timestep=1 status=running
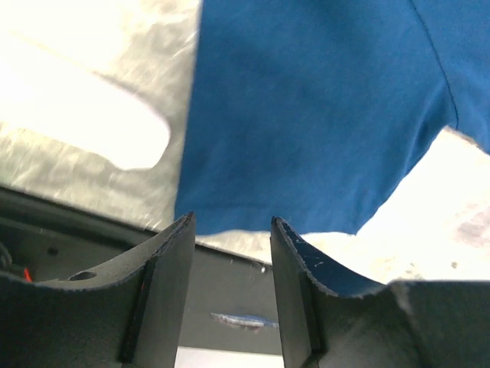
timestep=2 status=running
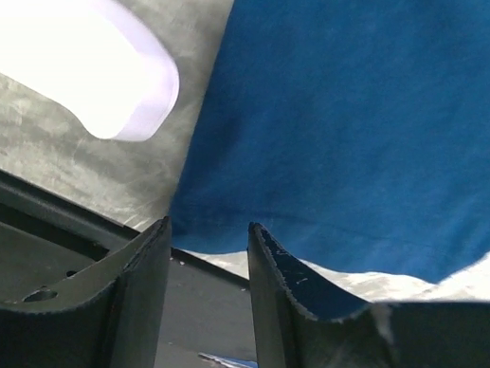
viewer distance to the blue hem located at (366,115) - 0.142 metres
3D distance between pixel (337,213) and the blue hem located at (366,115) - 0.050 metres
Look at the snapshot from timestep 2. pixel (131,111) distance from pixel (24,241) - 0.094 metres
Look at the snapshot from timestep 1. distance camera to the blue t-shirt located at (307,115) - 0.188 metres
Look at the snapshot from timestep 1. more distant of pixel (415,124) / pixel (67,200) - Pixel (415,124)
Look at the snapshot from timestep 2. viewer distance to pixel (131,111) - 0.105 metres
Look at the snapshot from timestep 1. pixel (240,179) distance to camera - 0.203 metres
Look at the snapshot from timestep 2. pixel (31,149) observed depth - 0.136 metres
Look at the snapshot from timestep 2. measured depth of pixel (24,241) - 0.156 metres
